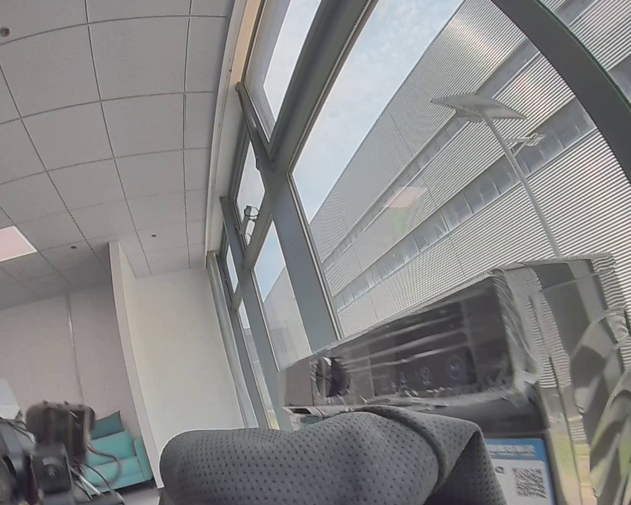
closer one (the spot at x=444, y=397, the spot at x=206, y=112): spot at x=444, y=397
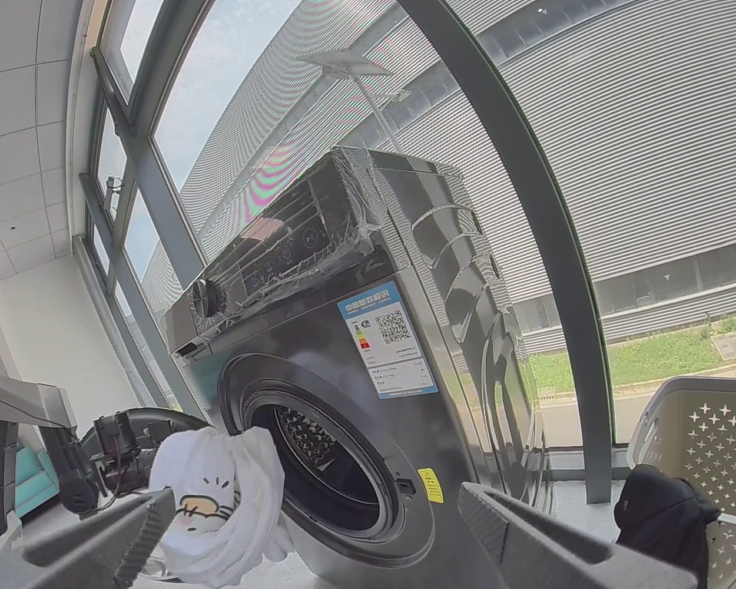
closer one (the spot at x=463, y=208, the spot at x=336, y=268): spot at x=336, y=268
